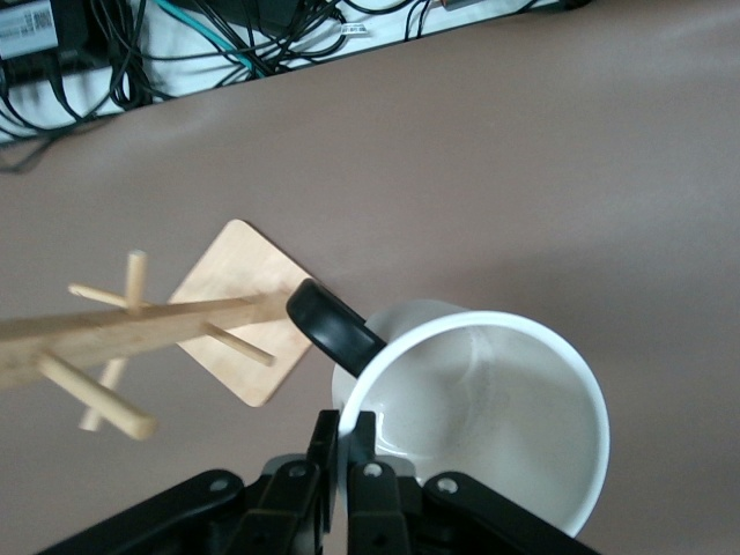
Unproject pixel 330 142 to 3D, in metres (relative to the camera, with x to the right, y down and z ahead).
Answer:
(-0.050, -0.161, 0.516)

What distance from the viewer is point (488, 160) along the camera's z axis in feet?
1.635

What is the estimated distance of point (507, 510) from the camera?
0.100 m

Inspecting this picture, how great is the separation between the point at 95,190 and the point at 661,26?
2.218 ft

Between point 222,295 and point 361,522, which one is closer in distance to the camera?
point 361,522

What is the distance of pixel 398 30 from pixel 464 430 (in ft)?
1.554

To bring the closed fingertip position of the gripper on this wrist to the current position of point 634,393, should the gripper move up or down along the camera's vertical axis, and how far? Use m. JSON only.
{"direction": "down", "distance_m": 0.058}

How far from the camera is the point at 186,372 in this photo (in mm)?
530

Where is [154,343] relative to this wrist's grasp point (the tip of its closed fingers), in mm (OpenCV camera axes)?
(-147, -18, 155)

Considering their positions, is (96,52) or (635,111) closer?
(635,111)

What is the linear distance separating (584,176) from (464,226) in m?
0.141

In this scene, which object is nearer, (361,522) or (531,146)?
(361,522)

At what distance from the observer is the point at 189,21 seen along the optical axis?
0.498m

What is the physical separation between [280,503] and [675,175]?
539 mm

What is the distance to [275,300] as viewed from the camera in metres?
0.512

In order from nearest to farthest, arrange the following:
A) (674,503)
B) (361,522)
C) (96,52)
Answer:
(361,522) → (674,503) → (96,52)

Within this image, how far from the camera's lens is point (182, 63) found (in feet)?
1.771

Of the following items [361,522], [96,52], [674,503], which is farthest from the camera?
[96,52]

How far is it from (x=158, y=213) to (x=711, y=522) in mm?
704

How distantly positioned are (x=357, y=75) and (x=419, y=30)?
0.296 ft

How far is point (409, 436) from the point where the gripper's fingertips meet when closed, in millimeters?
68

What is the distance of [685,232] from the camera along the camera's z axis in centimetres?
47.7

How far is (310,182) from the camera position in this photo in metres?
0.518

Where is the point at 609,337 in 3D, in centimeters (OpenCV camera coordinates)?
(25.6, 5.9, 48.4)

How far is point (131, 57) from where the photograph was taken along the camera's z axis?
19.89 inches

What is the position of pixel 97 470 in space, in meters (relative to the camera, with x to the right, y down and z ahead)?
(-0.336, 0.228, 0.540)

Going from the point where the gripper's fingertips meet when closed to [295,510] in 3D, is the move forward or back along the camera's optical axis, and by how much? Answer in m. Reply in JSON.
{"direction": "back", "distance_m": 0.068}
